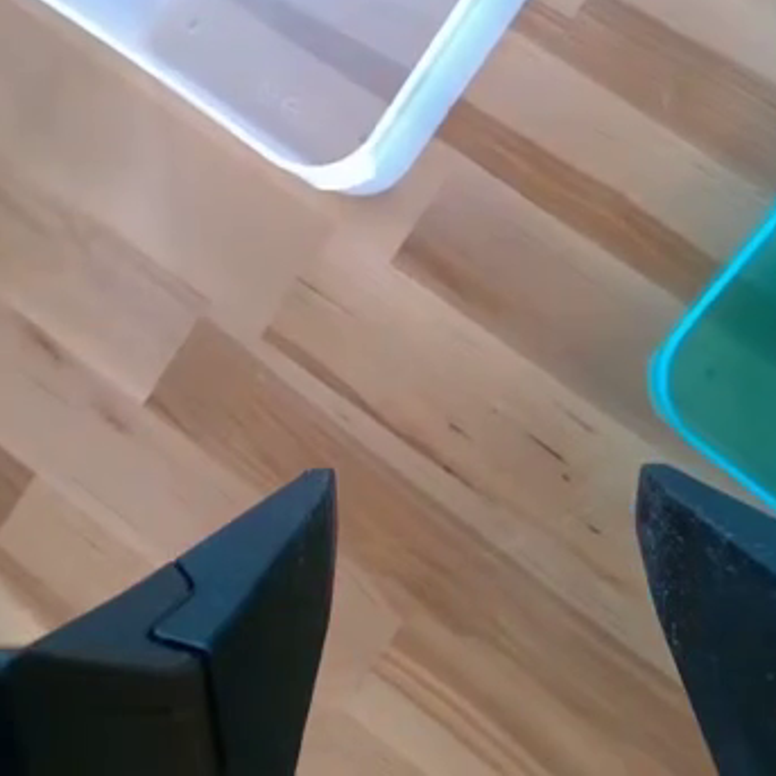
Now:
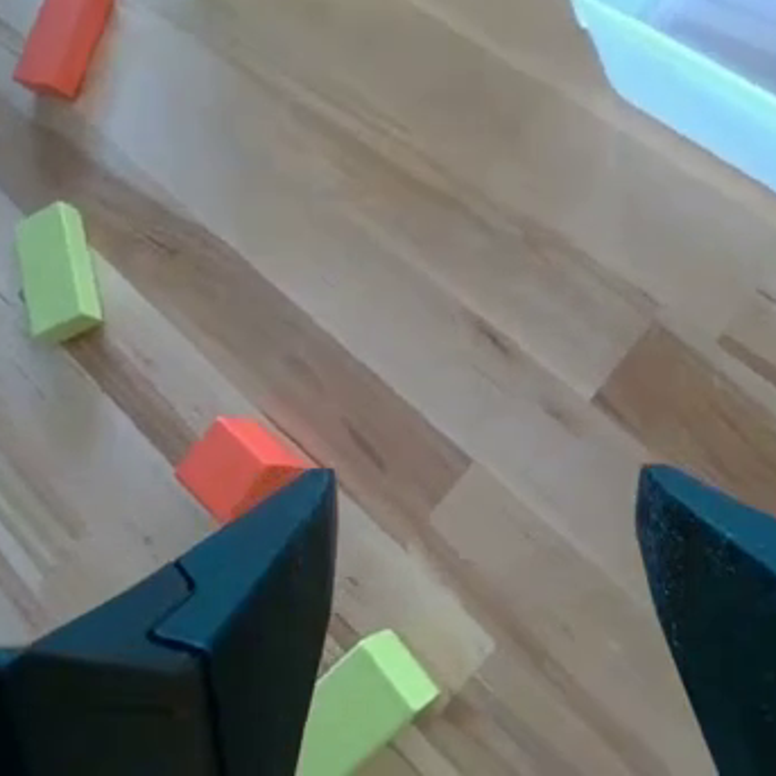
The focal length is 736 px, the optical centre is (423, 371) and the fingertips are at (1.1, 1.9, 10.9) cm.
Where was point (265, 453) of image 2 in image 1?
out of view
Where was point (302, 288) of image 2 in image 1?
out of view
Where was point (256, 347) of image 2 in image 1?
out of view
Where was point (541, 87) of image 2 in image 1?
[70, 48]
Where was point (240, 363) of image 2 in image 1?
out of view
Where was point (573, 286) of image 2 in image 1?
[121, 281]
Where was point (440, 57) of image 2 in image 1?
out of view
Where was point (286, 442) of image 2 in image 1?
out of view
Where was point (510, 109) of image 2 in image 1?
[37, 75]
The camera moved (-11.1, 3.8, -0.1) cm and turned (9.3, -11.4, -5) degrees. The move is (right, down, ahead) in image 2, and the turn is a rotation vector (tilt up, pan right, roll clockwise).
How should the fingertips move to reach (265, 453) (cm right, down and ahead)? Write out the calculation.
Match in image 1: out of view, so can't triangulate
Estimated depth ≈ 28.1 cm
Right of the camera = (x - centre x) · depth / focal length = (265 - 423) · 28.1 / 736 = -6.0 cm
Down from the camera = (y - centre y) · depth / focal length = (453 - 371) · 28.1 / 736 = 3.1 cm
Offset = (right, down, depth) - fingertips = (-6.0, 3.1, 28.1) - (1.1, 1.9, 10.9) = (-7.1, 1.2, 17.2) cm
Between the fingers? no
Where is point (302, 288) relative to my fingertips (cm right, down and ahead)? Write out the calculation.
Match in image 1: out of view, so can't triangulate
Estimated depth ≈ 31.7 cm
Right of the camera = (x - centre x) · depth / focal length = (302 - 423) · 31.7 / 736 = -5.2 cm
Down from the camera = (y - centre y) · depth / focal length = (288 - 371) · 31.7 / 736 = -3.6 cm
Offset = (right, down, depth) - fingertips = (-5.2, -3.6, 31.7) - (1.1, 1.9, 10.9) = (-6.3, -5.5, 20.8) cm
Between the fingers? no
